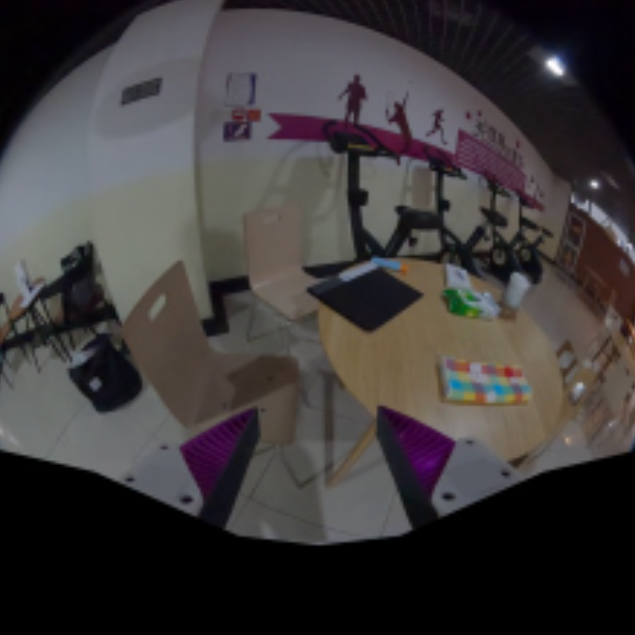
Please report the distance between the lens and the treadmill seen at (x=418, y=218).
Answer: That's 47.9 inches.
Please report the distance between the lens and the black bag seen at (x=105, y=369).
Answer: That's 38.7 inches.
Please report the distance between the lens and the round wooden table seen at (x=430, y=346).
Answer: That's 24.2 inches.
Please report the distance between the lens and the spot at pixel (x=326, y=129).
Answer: That's 54.3 inches.
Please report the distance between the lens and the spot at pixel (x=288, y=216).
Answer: That's 56.2 inches.
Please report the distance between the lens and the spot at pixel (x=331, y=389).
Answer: That's 56.3 inches.
